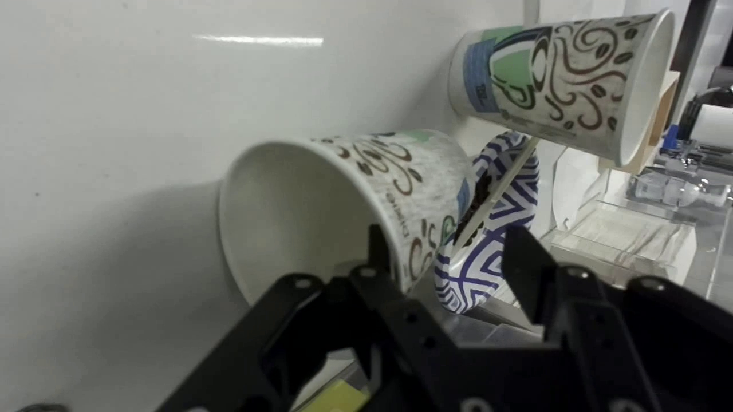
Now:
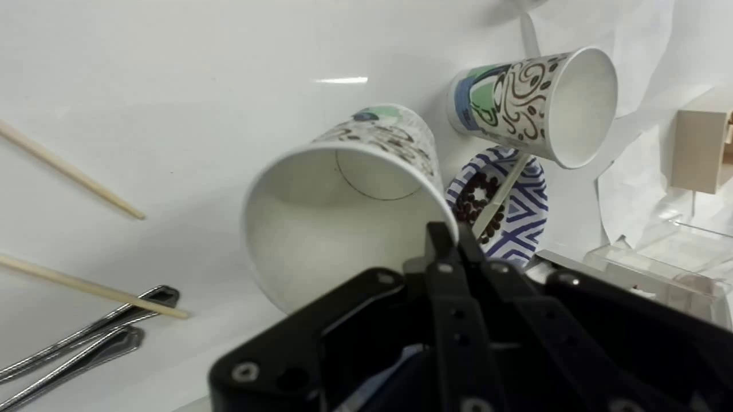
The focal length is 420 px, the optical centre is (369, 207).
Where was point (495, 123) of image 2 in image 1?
[529, 106]
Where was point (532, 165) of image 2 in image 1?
[533, 154]
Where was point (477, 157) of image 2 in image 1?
[489, 147]
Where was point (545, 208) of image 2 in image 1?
[535, 202]
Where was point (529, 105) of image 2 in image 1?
[594, 84]
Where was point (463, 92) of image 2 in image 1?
[478, 61]
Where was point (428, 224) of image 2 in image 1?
moved
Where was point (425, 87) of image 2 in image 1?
[430, 50]
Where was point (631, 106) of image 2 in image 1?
hidden
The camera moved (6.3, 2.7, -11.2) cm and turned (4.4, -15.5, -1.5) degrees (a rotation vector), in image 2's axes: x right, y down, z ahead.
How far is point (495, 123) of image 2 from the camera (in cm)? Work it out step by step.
Same point in image 1: (529, 106)
Lens distortion: small
With the camera's turn undone = (529, 106) rotated by (-4.4, 15.5, 1.5) degrees = (677, 133)
Shift in x = 677 − 495 = 182 px
Pixels from centre = 677 − 369 = 308 px
Depth = (focal length × move right − pixels from centre × move ahead) ÷ shift = (420 × 6.3 − 308 × (-11.2)) ÷ 182 = (2646 − (-3449.6)) ÷ 182 = 6095.6 ÷ 182 = 33.5 cm
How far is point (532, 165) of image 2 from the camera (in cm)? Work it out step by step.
Same point in image 1: (533, 154)
Lens distortion: small
With the camera's turn undone = (533, 154) rotated by (-4.4, 15.5, 1.5) degrees = (683, 187)
Shift in x = 683 − 532 = 151 px
Pixels from centre = 683 − 369 = 314 px
Depth = (focal length × move right − pixels from centre × move ahead) ÷ shift = (420 × 6.3 − 314 × (-11.2)) ÷ 151 = (2646 − (-3516.8)) ÷ 151 = 6162.8 ÷ 151 = 40.8 cm
